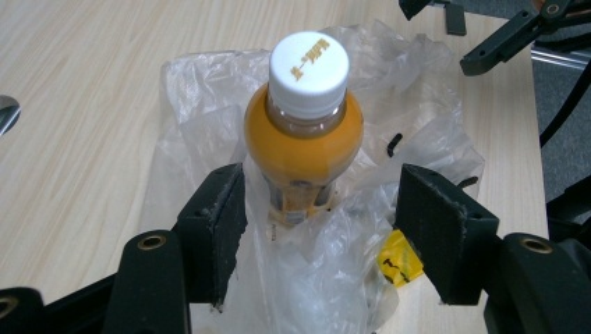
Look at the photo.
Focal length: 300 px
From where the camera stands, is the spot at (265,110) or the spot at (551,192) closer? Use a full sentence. For the spot at (265,110) versus the spot at (551,192), closer to the camera is the spot at (265,110).
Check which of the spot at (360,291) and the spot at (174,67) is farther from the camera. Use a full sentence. For the spot at (360,291) versus the spot at (174,67), the deeper object is the spot at (174,67).
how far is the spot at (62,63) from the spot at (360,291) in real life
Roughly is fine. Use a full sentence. The spot at (360,291) and the spot at (62,63) sit about 36 centimeters from each other.
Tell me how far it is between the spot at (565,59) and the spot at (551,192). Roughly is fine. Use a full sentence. The 3D distance between the spot at (565,59) and the spot at (551,192) comes to 53 centimeters.
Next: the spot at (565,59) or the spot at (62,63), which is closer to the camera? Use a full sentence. Of the two, the spot at (565,59) and the spot at (62,63), the one nearest the camera is the spot at (62,63).
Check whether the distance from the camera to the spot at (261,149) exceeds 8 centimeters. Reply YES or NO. YES
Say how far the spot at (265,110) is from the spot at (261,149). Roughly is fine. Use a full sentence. Taking depth into account, the spot at (265,110) and the spot at (261,149) are 2 centimeters apart.
